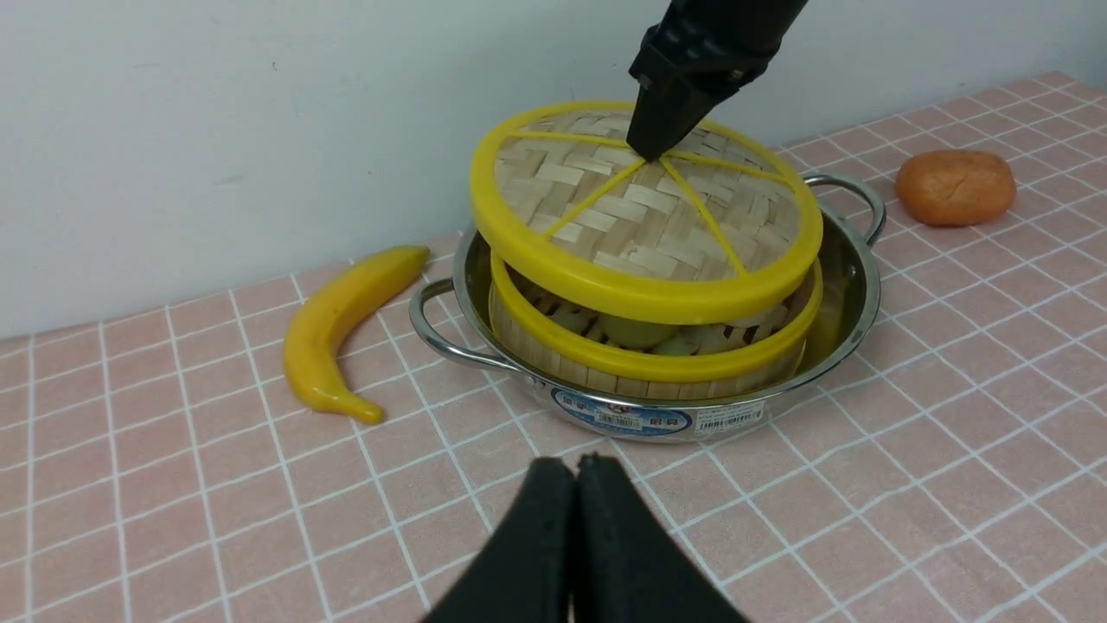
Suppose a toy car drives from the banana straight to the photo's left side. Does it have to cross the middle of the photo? no
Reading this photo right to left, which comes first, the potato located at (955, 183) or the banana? the potato
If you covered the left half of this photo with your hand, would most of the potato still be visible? yes
